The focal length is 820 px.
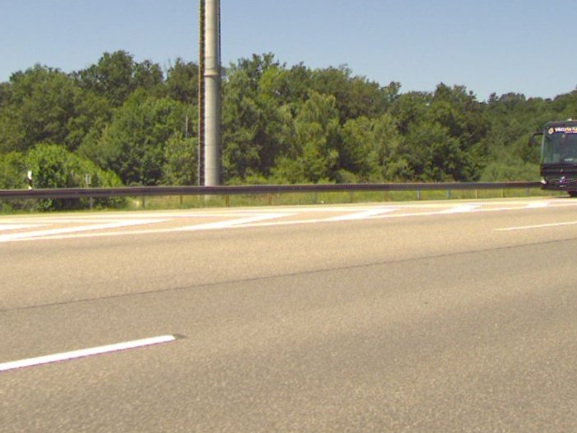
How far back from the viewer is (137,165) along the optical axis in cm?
6367

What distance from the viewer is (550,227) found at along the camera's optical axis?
18294 mm

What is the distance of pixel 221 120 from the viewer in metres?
66.5

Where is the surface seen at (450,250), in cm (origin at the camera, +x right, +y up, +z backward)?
(253, -50, -1353)

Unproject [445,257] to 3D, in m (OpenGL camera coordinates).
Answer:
(2.26, -0.57, -12.52)

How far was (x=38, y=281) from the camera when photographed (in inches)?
365

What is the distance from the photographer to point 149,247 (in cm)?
1296

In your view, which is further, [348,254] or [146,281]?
[348,254]

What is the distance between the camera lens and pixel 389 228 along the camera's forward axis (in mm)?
17515

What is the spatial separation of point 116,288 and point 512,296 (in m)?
4.23

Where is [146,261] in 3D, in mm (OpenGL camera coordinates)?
(-1976, -602, -11296)

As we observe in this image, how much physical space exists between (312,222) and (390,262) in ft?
23.0

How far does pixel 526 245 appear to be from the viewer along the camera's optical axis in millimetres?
14479

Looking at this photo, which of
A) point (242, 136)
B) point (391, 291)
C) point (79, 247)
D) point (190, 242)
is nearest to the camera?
point (391, 291)

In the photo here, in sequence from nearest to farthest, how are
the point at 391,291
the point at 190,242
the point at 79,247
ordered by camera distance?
the point at 391,291 < the point at 79,247 < the point at 190,242

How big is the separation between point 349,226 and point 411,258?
5.29 m

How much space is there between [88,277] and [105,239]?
4.39 metres

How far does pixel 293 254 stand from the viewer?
40.6ft

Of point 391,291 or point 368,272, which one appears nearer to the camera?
point 391,291

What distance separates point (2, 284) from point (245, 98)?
63314mm

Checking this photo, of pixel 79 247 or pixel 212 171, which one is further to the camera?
pixel 212 171

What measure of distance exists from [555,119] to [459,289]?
104ft

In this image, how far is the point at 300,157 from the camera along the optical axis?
250 feet
